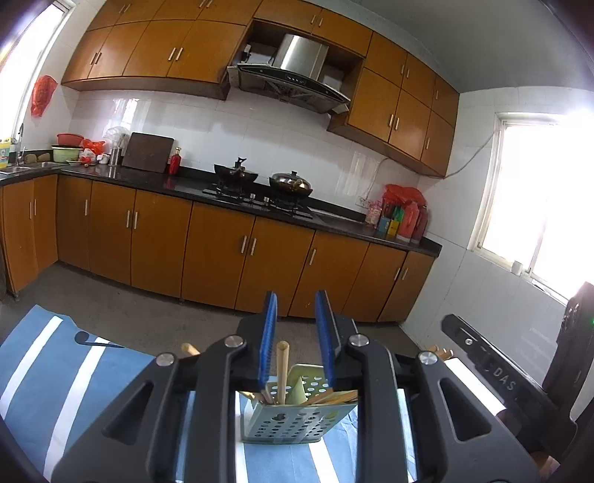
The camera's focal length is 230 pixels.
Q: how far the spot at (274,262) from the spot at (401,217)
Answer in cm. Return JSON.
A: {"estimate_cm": 123.4}
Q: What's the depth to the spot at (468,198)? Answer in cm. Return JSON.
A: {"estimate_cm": 149.2}
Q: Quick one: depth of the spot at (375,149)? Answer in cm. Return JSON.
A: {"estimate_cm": 185.7}
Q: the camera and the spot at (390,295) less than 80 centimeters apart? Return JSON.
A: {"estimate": false}
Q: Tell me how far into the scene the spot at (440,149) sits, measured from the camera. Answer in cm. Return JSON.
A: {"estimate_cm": 166.6}
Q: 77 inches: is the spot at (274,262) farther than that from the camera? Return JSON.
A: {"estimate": false}
